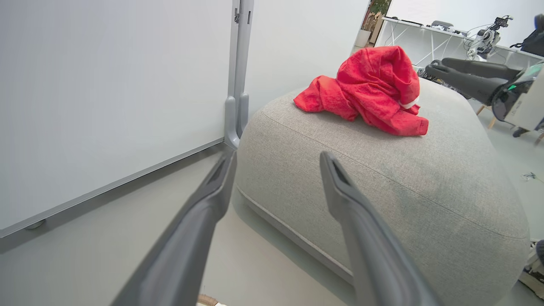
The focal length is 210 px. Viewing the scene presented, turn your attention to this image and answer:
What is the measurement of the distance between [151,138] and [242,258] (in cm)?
39.1

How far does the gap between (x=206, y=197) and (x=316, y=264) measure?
0.549 meters

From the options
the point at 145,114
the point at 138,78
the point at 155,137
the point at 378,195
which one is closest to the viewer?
the point at 378,195

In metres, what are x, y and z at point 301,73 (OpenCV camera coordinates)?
(0.139, -0.348, 0.989)

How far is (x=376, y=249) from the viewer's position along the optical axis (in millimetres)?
61

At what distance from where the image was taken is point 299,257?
0.535 meters

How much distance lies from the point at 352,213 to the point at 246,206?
23.50 inches

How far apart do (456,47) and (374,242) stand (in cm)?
387.3

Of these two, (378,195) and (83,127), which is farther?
(83,127)

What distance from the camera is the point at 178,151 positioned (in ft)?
2.124

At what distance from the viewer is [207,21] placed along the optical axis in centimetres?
52.3

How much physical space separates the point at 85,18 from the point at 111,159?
0.304m

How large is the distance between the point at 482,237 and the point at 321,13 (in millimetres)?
918

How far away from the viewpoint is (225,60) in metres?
0.624

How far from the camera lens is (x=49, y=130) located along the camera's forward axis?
37.1 centimetres

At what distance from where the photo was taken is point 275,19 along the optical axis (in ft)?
2.282

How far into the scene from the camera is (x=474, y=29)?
2.557m

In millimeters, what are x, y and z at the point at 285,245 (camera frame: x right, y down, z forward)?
(35, 265, 555)

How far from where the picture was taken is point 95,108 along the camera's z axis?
41.7 centimetres

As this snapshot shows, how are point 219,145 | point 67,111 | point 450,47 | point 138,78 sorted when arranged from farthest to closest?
point 450,47 > point 219,145 > point 138,78 > point 67,111

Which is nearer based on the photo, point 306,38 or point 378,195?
point 378,195

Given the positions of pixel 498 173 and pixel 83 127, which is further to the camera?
pixel 83 127

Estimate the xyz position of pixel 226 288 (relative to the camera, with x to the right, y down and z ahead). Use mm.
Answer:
(-100, 312, 446)
